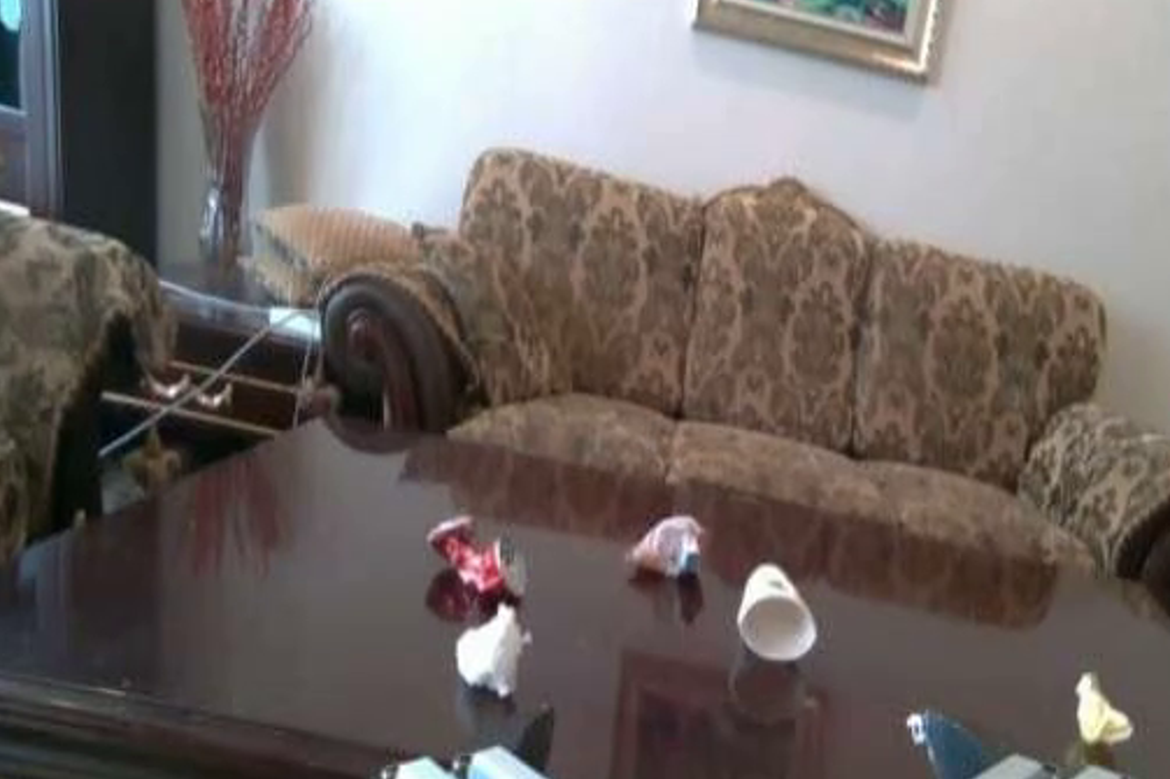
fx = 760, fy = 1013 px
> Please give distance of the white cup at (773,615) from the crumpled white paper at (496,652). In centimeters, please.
32.2 centimeters
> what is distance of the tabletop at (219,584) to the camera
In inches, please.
30.1 inches
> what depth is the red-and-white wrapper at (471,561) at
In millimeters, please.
871 millimeters
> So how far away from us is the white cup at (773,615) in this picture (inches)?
33.8 inches
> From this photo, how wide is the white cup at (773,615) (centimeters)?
7.9 centimeters
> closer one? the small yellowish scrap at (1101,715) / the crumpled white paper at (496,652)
the crumpled white paper
